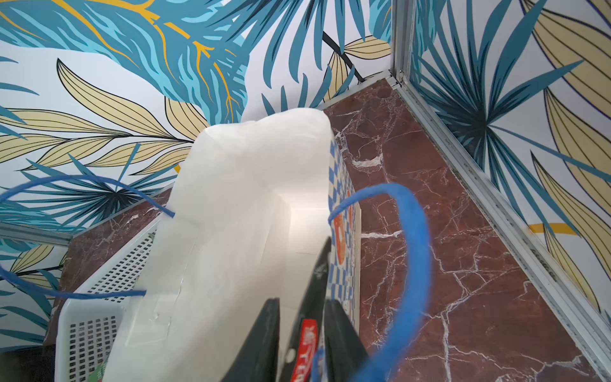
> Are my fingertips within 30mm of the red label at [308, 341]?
yes
